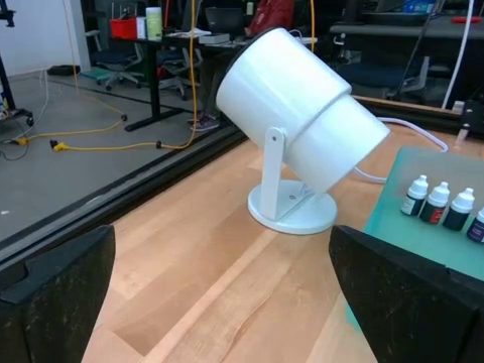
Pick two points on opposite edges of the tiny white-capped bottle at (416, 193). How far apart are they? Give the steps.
Real span ≈ 5.0 cm
Opposite edges: (408, 215), (424, 175)
Span in the image = √((424 − 408)² + (215 − 175)²) = 43 px
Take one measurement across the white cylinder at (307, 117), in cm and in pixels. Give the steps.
Real span ≈ 14.8 cm
Opposite edges: (237, 57), (357, 161)
Span in the image = √((357 − 237)² + (161 − 57)²) = 159 px
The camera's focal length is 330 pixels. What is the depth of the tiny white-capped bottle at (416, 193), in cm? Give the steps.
Distance = focal length × real span / span in the image = 330 × 5.0 / 43 = 38.4 cm
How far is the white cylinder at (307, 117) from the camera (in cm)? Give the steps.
Distance = focal length × real span / span in the image = 330 × 14.8 / 159 = 30.7 cm
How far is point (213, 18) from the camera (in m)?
2.006
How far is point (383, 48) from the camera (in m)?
0.889
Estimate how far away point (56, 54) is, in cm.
368.3
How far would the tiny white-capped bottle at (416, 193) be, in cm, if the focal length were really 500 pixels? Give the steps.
Distance = focal length × real span / span in the image = 500 × 5.0 / 43 = 58.1 cm
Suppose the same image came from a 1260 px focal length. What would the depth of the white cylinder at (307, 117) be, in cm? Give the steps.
Distance = focal length × real span / span in the image = 1260 × 14.8 / 159 = 117.3 cm
